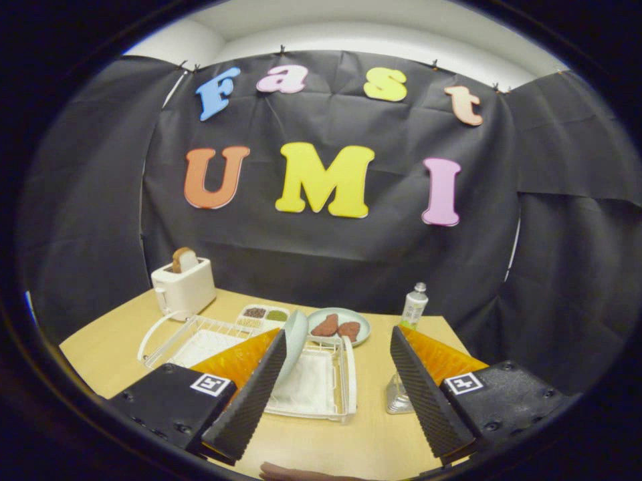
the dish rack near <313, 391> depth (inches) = 12.8
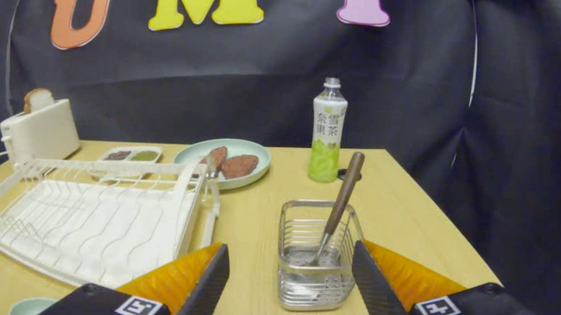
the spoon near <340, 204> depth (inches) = 8.8
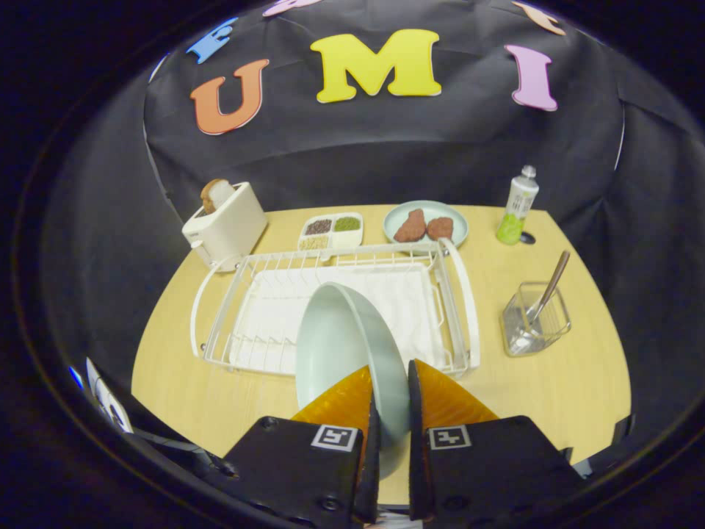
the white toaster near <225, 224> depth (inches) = 18.4
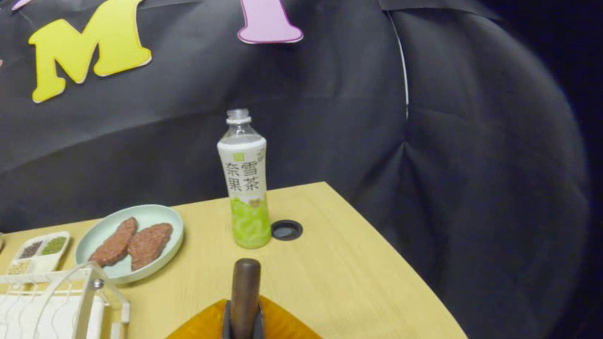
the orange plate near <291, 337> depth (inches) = 3.2
